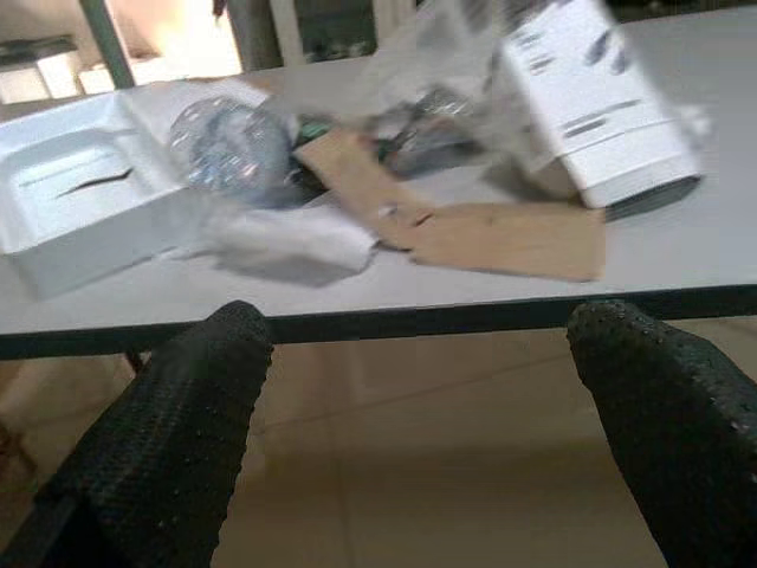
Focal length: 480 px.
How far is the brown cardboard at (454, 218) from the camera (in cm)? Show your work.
Actual size ≈ 14.1 cm
Opposite edges: (317, 175), (603, 265)
Size in pixels = √((603 - 317)² + (265 - 175)²) = 300 px
Depth = focal length × actual size / size in pixels = 480 × 14.1 / 300 = 22.6 cm
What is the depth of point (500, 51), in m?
0.25
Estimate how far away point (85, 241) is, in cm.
24.3
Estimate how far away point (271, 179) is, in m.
0.26
